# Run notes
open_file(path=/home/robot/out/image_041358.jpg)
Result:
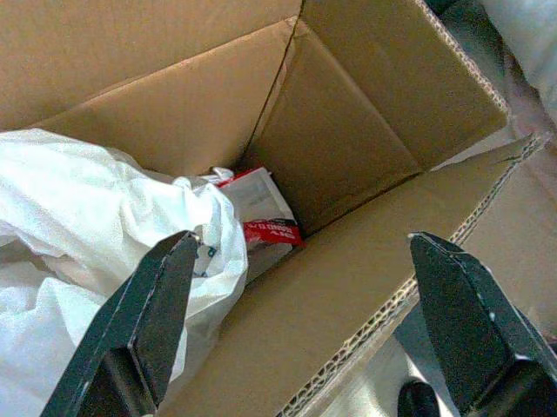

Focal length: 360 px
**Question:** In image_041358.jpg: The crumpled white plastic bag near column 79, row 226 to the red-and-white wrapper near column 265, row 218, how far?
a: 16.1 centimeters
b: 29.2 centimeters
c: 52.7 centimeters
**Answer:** b

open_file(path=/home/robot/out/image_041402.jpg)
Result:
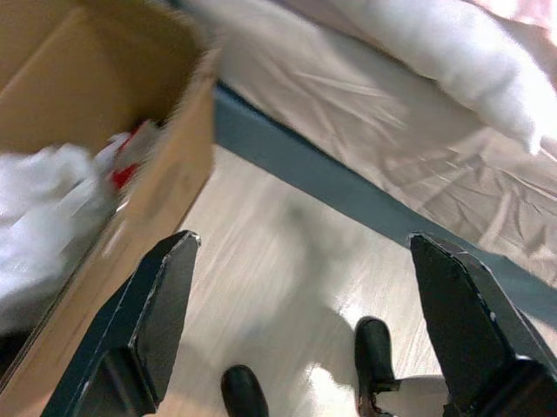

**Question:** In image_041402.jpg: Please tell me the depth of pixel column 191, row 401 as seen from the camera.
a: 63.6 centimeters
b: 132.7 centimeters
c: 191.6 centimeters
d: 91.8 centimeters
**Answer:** a

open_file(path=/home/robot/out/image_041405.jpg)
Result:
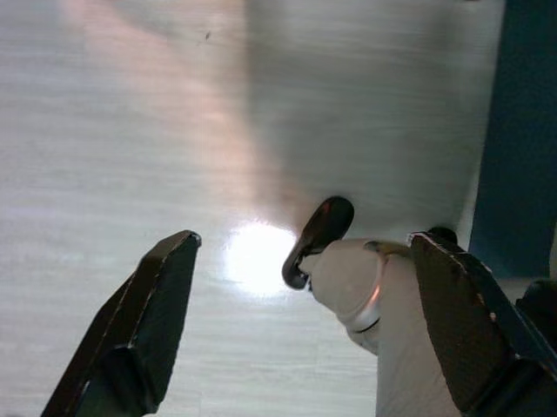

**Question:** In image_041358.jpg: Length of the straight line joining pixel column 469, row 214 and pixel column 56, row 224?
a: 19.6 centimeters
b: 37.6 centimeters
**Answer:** a

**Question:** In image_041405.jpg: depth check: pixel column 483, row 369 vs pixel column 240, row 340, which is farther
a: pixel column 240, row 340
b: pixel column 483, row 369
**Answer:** a

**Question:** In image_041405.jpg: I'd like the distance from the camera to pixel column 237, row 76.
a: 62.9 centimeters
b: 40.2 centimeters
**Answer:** a

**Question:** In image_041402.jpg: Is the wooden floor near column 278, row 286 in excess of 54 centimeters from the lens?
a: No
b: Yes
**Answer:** b

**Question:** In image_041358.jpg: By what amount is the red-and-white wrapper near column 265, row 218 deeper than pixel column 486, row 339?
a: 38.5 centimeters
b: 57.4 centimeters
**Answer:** a

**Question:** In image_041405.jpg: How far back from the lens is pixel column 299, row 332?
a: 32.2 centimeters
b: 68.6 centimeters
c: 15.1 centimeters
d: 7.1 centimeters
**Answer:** b

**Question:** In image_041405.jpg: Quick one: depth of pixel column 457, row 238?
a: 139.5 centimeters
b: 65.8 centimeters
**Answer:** b

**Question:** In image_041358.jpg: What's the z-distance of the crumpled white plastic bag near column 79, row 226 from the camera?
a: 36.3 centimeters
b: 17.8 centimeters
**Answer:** b

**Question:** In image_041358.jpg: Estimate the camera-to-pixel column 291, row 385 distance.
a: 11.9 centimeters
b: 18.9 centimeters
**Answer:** a

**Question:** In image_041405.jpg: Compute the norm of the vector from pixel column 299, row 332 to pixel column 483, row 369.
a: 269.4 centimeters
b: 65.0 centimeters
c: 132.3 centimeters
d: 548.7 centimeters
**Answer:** b

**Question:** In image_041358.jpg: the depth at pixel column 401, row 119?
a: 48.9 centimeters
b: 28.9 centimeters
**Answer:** b

